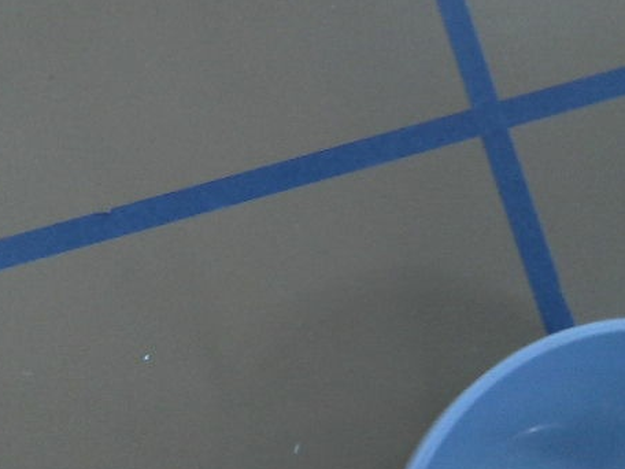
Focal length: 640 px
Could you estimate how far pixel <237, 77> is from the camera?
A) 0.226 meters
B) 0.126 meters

A

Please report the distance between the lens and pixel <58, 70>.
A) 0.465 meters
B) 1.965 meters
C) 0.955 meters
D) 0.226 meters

D

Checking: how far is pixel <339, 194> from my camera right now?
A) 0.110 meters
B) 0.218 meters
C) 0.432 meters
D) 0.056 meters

B

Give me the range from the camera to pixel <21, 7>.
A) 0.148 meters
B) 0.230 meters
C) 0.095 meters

B

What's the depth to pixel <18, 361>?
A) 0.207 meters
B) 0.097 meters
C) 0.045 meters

A

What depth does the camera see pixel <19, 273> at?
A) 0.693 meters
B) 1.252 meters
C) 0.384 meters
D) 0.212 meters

D

